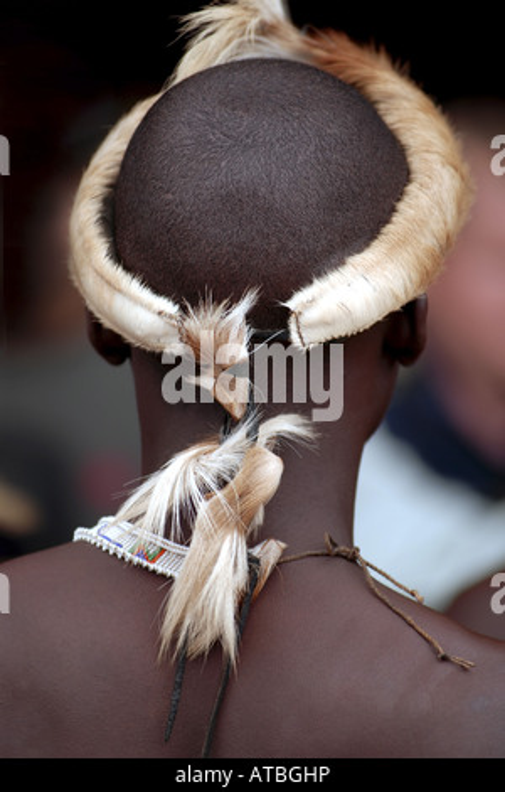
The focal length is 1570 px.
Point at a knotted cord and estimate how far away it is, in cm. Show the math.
Pixel: (379, 594)
Edges: (325, 546), (472, 666)
Size in the image = sqrt((472 - 325)**2 + (666 - 546)**2) = 190 px
True size ~ 9.6 cm
Depth = focal length * true size / size in the image = 1570 * 9.6 / 190 = 79.3 cm
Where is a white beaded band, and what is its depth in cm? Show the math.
Pixel: (135, 546)
Edges: (78, 528), (182, 563)
Size in the image = sqrt((182 - 78)**2 + (563 - 528)**2) = 110 px
True size ~ 5.6 cm
Depth = focal length * true size / size in the image = 1570 * 5.6 / 110 = 79.9 cm
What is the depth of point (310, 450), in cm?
80.8
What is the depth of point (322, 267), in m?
0.79
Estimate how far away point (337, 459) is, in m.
0.82
